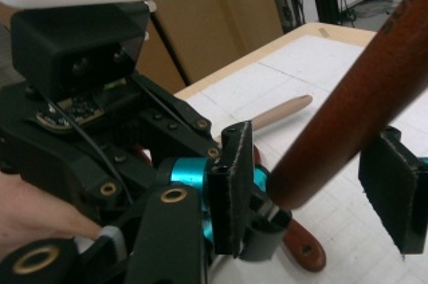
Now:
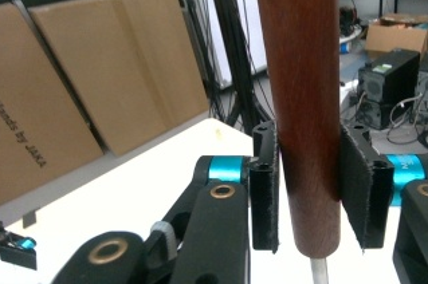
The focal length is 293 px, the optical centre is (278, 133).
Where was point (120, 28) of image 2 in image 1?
out of view
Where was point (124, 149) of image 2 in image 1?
hidden
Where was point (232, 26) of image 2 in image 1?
out of view
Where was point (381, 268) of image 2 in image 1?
out of view
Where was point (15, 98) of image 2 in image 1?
hidden
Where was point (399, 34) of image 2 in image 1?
out of view
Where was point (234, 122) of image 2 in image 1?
hidden
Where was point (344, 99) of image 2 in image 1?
out of view
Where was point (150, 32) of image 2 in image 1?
out of view
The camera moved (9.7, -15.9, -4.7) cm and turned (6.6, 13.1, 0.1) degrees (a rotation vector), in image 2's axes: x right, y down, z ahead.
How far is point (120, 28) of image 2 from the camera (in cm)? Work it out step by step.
Same point in image 1: out of view, so can't triangulate
Depth by eye ≈ 165.2 cm
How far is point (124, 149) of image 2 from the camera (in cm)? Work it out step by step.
Same point in image 1: hidden, so can't triangulate
Depth by eye ≈ 187.1 cm
